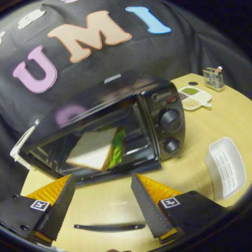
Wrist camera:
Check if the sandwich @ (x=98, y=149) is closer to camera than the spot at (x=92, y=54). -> Yes.
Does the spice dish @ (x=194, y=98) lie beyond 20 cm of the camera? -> Yes.
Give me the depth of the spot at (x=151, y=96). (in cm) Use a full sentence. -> The spot at (x=151, y=96) appears at a camera distance of 14.3 cm.
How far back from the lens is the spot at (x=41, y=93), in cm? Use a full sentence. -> The spot at (x=41, y=93) has a depth from the camera of 56.5 cm.
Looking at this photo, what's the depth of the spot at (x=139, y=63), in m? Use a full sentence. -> The spot at (x=139, y=63) has a depth from the camera of 0.557 m.
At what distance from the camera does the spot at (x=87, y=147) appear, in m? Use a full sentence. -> The distance between the lens and the spot at (x=87, y=147) is 0.219 m.
